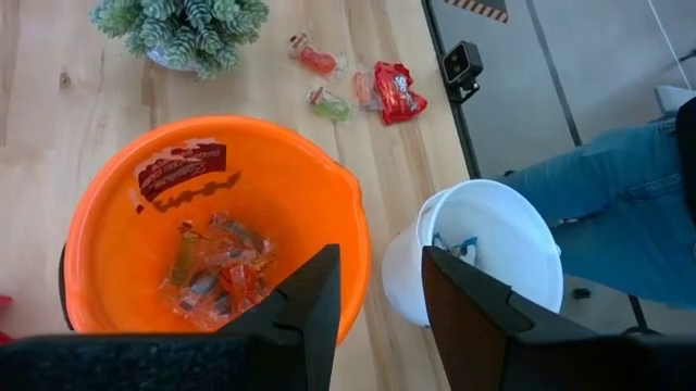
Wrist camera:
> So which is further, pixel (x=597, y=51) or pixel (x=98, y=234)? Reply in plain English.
Pixel (x=597, y=51) lies farther out.
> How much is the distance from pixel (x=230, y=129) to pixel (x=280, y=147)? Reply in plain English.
It comes to 0.034 meters.
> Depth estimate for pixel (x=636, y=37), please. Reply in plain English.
Close to 2.828 meters.
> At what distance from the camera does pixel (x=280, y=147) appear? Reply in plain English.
Approximately 0.243 meters.
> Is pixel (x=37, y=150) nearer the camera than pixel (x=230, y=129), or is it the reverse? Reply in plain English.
Pixel (x=230, y=129) is in front.
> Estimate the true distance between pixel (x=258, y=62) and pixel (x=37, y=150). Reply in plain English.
Roughly 0.224 meters.
